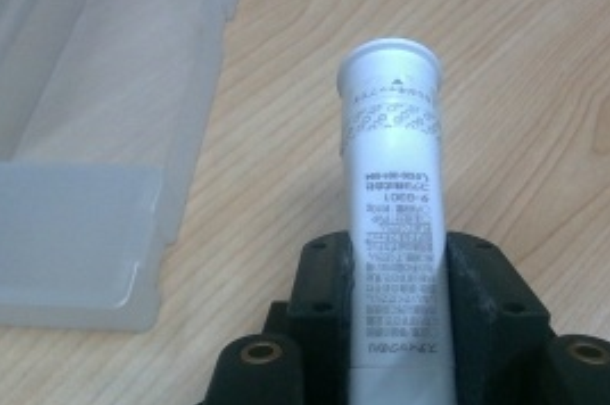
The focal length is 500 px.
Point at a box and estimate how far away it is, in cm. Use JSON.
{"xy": [28, 167], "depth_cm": 14.1}
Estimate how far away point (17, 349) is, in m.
0.143
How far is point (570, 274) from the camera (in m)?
0.147
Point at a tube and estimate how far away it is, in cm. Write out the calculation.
Pixel: (394, 230)
Endpoints: (351, 241), (444, 238)
Apparent span = sqrt((444 - 351)^2 + (241 - 238)^2) = 93 px
True span ≈ 1.9 cm
Depth = focal length * true span / apparent span = 500 * 1.9 / 93 = 10.2 cm
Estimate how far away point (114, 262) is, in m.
0.129
